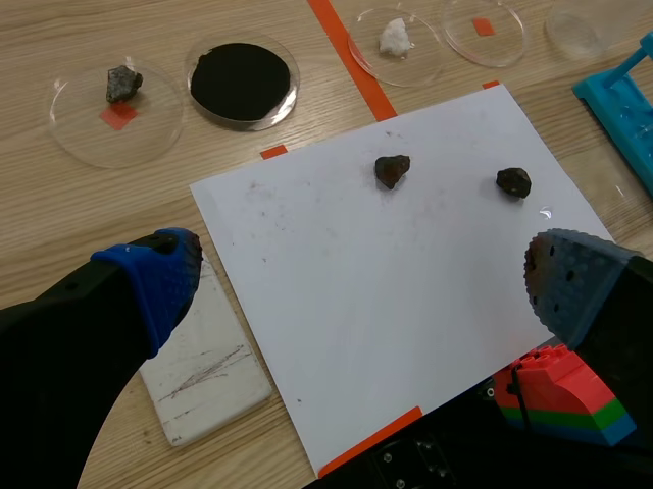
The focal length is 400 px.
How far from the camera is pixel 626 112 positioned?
1.229 ft

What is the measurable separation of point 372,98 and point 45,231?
26.4 centimetres

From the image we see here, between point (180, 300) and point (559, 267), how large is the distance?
9.3 cm

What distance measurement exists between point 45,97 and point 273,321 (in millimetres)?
233

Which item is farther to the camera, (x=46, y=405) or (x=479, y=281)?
(x=479, y=281)

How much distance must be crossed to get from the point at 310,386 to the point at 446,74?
0.977 feet

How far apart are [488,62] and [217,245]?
12.13 inches

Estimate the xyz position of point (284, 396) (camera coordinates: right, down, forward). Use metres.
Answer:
(-0.029, 0.090, 0.248)

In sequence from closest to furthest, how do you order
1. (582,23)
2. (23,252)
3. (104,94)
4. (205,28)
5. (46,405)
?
(46,405), (23,252), (104,94), (205,28), (582,23)

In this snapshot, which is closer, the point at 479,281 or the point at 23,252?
the point at 23,252

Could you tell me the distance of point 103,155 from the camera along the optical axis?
281mm

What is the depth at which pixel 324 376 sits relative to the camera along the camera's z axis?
25.8cm

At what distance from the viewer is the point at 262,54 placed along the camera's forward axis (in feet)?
1.095

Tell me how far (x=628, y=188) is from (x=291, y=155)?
306mm

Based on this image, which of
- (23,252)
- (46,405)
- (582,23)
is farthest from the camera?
(582,23)

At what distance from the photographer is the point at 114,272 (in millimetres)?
79

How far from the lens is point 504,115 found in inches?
14.30

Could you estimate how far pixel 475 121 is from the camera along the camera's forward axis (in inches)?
13.96

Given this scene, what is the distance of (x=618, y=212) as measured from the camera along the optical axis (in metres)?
0.350

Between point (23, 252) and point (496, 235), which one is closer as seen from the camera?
point (23, 252)

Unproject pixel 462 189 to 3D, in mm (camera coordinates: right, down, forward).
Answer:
(108, -51, 327)

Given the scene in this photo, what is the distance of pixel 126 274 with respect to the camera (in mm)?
83

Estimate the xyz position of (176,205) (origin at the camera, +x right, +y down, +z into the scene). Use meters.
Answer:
(-0.107, -0.032, 0.279)
